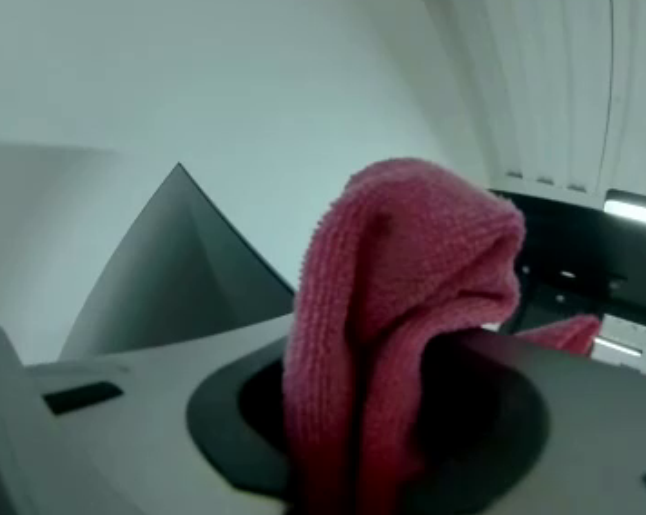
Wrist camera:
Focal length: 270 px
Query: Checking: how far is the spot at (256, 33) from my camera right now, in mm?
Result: 551 millimeters.
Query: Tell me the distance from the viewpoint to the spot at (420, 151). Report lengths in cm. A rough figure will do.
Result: 109 centimeters.
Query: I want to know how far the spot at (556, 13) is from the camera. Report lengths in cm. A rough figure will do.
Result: 53 centimeters.
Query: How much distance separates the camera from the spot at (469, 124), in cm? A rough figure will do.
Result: 124 centimeters.
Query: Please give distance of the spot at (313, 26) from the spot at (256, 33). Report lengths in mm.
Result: 180 millimeters.
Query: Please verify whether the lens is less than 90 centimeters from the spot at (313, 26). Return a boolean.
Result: True
